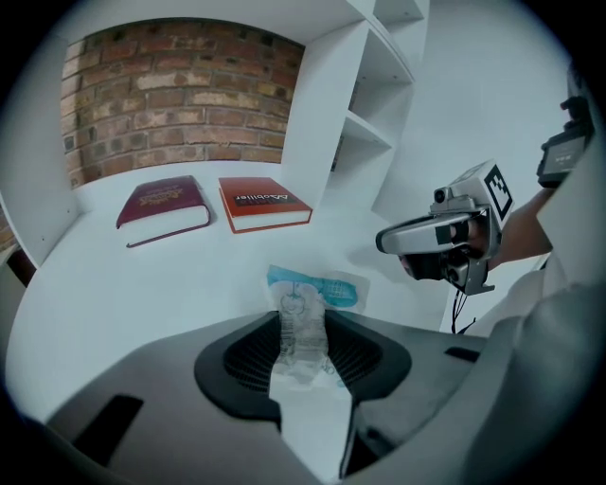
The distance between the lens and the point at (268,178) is 0.445 m.
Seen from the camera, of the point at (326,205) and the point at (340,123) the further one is the point at (326,205).
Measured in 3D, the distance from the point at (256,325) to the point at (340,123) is 0.366 m.
